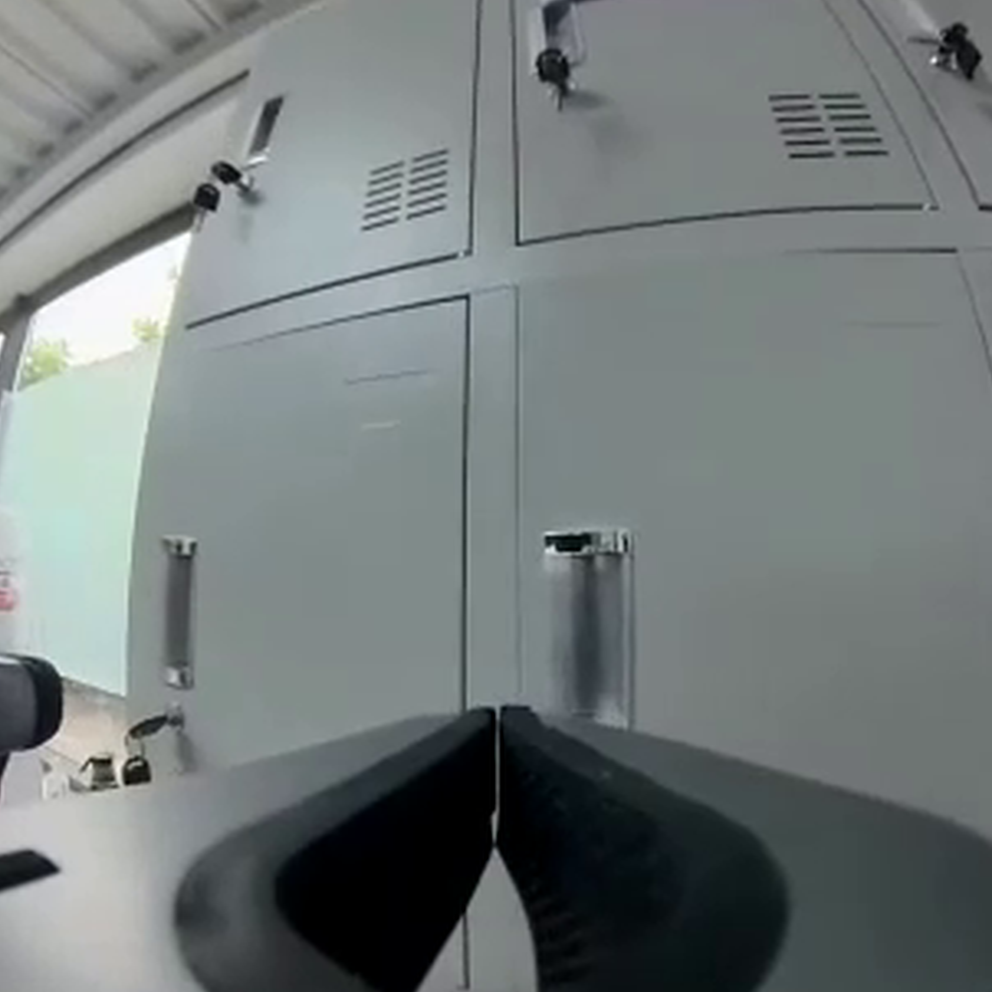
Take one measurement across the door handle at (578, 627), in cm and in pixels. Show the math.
Physical span ≈ 4.2 cm
Opposite edges: (546, 627), (632, 627)
Span in the image = 632 - 546 = 86 px
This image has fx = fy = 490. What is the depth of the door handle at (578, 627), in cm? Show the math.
Depth = focal length · physical span / span in the image = 490 · 4.2 / 86 = 23.9 cm
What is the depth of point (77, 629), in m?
1.367
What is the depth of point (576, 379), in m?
0.262
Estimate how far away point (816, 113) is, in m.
0.253
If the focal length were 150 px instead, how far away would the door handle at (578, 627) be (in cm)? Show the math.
Depth = focal length · physical span / span in the image = 150 · 4.2 / 86 = 7.3 cm
